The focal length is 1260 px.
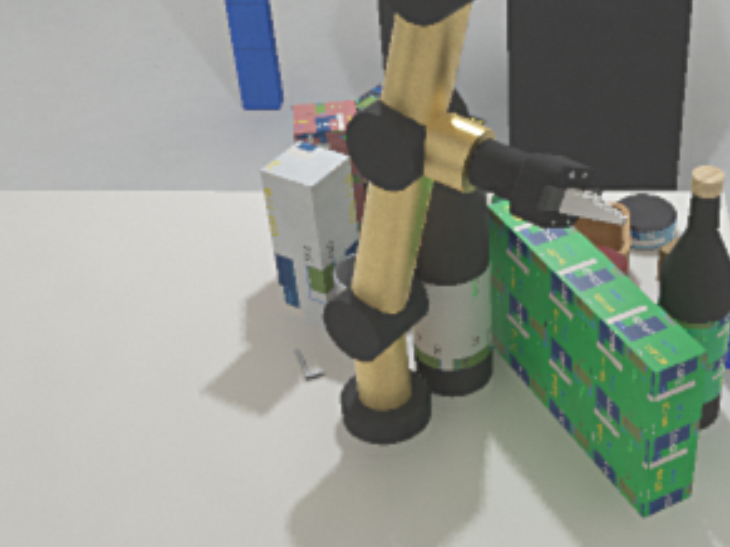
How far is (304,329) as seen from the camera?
1503 mm

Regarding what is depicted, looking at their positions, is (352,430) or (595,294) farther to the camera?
(352,430)

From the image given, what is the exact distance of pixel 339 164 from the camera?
1.40 m

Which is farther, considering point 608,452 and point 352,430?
point 352,430

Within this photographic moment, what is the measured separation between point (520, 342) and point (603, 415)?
6.59 inches

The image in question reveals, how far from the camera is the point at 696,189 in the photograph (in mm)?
1158

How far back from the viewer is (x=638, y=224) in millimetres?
1558

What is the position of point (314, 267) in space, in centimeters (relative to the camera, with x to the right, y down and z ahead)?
(-5.6, -0.7, 144.2)

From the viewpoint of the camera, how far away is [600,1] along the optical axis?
2.65m

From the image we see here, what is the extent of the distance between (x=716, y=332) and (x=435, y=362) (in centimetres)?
30.8

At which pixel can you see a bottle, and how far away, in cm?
(455, 294), 130.0 cm

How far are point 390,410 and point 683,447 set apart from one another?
0.32 m

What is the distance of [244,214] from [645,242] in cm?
53.4

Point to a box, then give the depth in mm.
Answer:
[598,357], 1198 mm

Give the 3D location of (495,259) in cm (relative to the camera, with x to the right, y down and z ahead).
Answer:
(14.1, -1.5, 135.9)

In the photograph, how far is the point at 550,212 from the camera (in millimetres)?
996

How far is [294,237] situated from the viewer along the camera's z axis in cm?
143.3

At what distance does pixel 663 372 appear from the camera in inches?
43.49
